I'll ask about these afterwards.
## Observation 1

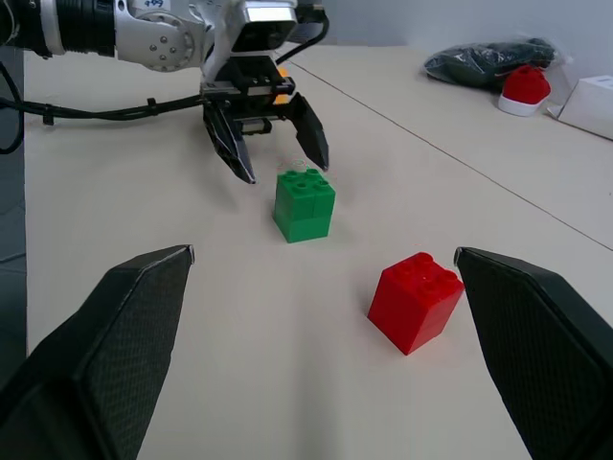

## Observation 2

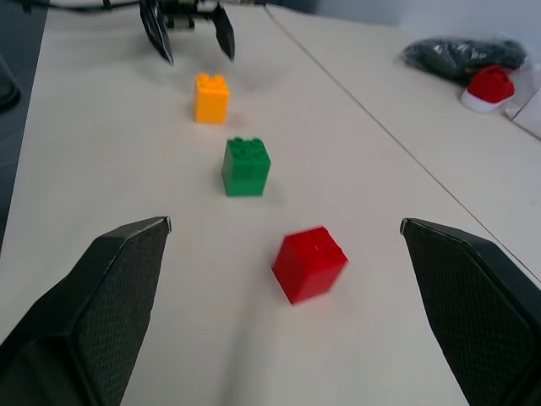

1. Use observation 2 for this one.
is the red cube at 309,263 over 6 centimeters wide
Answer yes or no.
No
